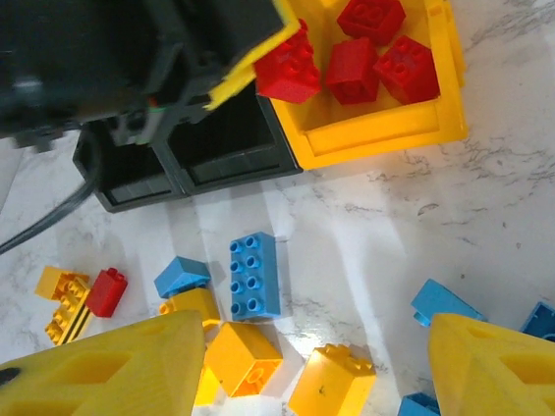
For the small red studded plastic brick seen at 374,18 to be kept by the crop, which half of the frame should be trimmed off, right or left?
Left
Someone who gets it right says the small red studded plastic brick seen at 374,18 is on which side of the gripper in the camera view, right or left?
Right
If pixels are streamed from the bottom row upward, does the light-blue plastic brick seen at 433,300 arrive after the yellow brick seen at 335,384?
Yes
Reading the picture downward from its upper edge, which comes last, the yellow brick seen at 335,384 or the blue brick seen at 253,261?
The yellow brick
If the light-blue plastic brick seen at 433,300 stays put and the yellow brick seen at 335,384 is nudged so they touch, which way is the yellow brick seen at 335,384 nudged, left or right, as the camera sees it?
Right
Taking x as the pixel column, increasing rightward, which object would argmax over x return: the blue brick seen at 253,261 or the light-blue plastic brick seen at 433,300?
The light-blue plastic brick
